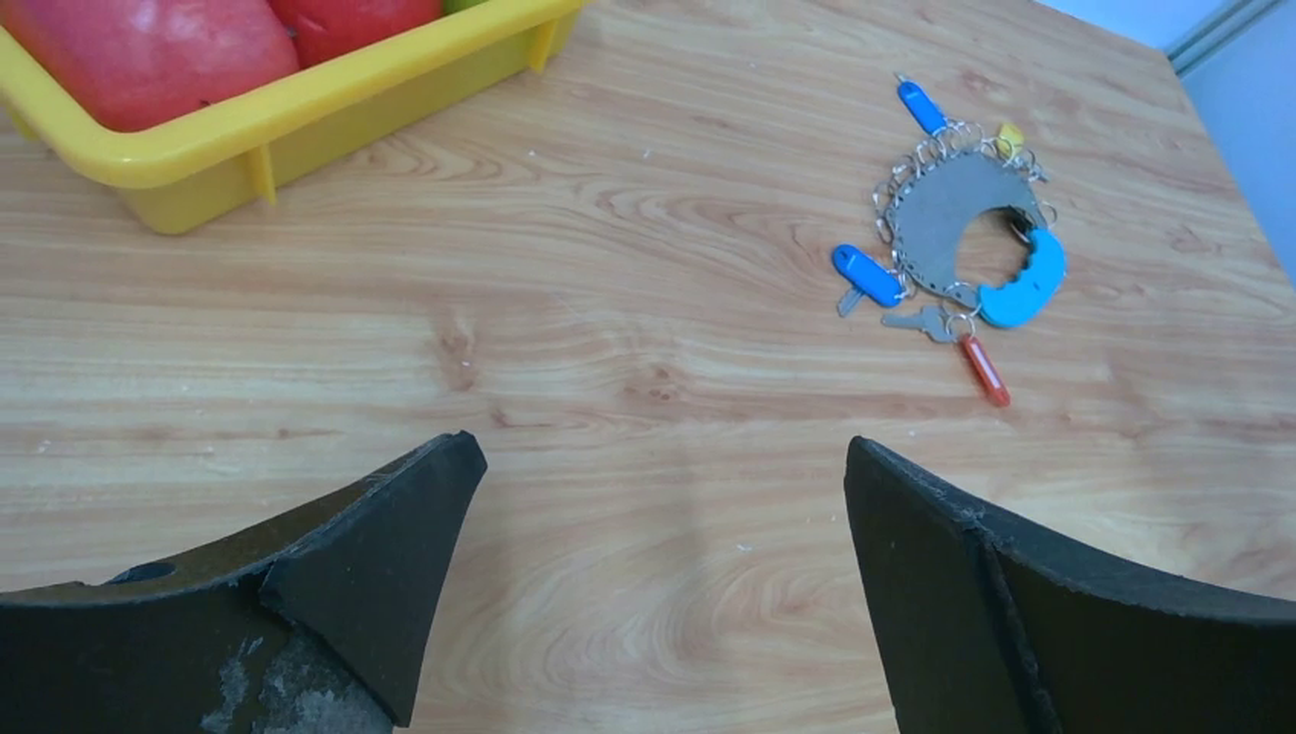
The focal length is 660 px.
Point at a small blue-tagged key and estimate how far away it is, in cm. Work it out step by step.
Location: (925, 110)
Edge pixels: (897, 78), (939, 129)
Size in pixels = sqrt((939 - 897)^2 + (129 - 78)^2) = 66 px
True size: about 4.9 cm
Distance from the camera = focal length * true size / size in pixels = 660 * 4.9 / 66 = 49.0 cm
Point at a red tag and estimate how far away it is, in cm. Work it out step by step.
Location: (974, 350)
Edge pixels: (965, 335), (1004, 406)
Size in pixels = sqrt((1004 - 965)^2 + (406 - 335)^2) = 81 px
True size: about 4.7 cm
Distance from the camera = focal length * true size / size in pixels = 660 * 4.7 / 81 = 38.3 cm
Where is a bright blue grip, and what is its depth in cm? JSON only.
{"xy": [1014, 302], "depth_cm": 42.1}
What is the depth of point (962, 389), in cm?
38.3
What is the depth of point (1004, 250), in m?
0.46
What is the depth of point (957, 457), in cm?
35.9
